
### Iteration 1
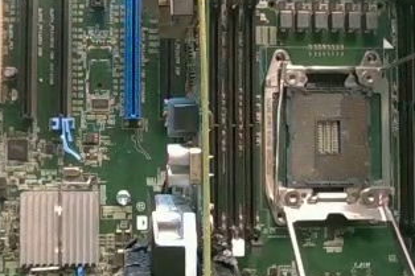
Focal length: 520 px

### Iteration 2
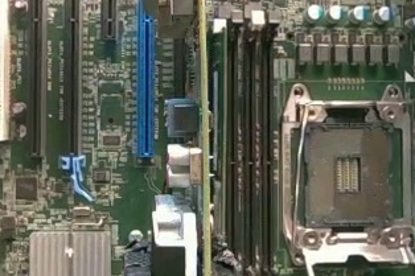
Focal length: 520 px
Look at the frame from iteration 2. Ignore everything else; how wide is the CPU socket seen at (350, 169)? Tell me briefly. The CPU socket seen at (350, 169) measures 7.7 centimetres across.
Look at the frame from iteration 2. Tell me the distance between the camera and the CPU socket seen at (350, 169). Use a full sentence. The CPU socket seen at (350, 169) sits 29.8 centimetres from the camera.
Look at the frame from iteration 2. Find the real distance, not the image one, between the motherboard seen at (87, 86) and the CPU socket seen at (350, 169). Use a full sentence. The actual distance between the motherboard seen at (87, 86) and the CPU socket seen at (350, 169) is close to 15.8 centimetres.
